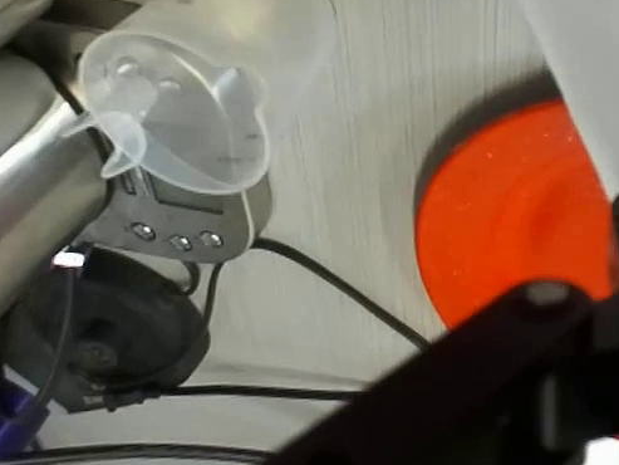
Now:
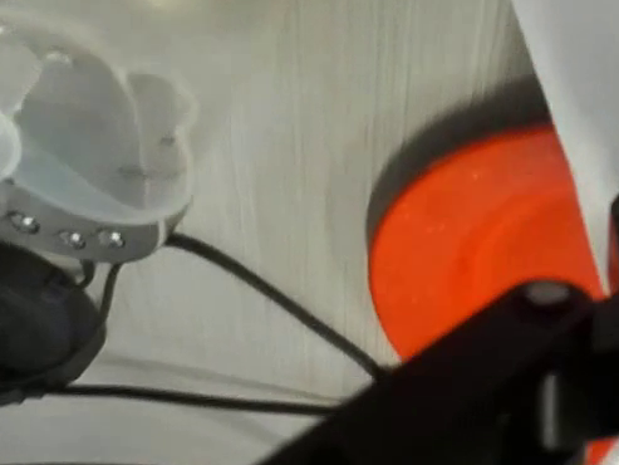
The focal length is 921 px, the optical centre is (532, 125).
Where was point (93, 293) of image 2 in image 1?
[198, 299]
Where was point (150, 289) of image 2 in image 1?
[244, 295]
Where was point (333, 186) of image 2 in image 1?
[383, 183]
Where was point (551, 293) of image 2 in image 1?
on the gripper
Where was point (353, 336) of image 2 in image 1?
[409, 318]
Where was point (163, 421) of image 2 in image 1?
[259, 421]
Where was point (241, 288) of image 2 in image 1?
[317, 283]
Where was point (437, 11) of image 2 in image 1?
[449, 27]
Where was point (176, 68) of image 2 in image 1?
[253, 71]
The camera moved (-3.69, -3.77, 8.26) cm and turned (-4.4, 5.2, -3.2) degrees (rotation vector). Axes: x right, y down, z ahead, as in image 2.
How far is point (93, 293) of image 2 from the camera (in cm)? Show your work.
Match in image 1: (198, 299)
Lens distortion: small
Corrected for the turn = (198, 299) rotated by (4.4, -5.2, 3.2) degrees = (97, 210)
Shift in y = 210 - 293 = -83 px
Pixels from centre = 210 - 125 = 85 px
Depth = (focal length · move down - pixels from centre · move ahead) / shift = (921 · (-3.77) - 85 · 8.26) / (-83) = (-3472.17 - 702.1) / (-83) = -4174.27 / (-83) = 50.3 cm
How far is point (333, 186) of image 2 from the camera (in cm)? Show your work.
Match in image 1: (383, 183)
Lens distortion: small
Corrected for the turn = (383, 183) rotated by (4.4, -5.2, 3.2) degrees = (295, 102)
Shift in y = 102 - 186 = -84 px
Pixels from centre = 102 - 125 = -23 px
Depth = (focal length · move down - pixels from centre · move ahead) / shift = (921 · (-3.77) - (-23) · 8.26) / (-84) = (-3472.17 - (-189.98)) / (-84) = -3282.19 / (-84) = 39.1 cm
